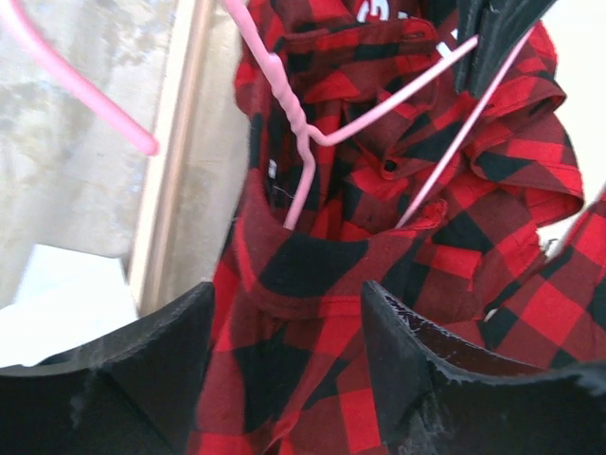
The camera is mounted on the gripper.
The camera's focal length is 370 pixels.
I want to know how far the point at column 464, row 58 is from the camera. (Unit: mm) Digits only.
206
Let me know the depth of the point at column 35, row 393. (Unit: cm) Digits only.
5.0
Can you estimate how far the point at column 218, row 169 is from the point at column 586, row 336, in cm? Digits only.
34.4
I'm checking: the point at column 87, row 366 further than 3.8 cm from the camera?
Yes.
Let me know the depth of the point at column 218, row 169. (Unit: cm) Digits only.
33.0
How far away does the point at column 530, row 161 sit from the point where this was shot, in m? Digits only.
0.294
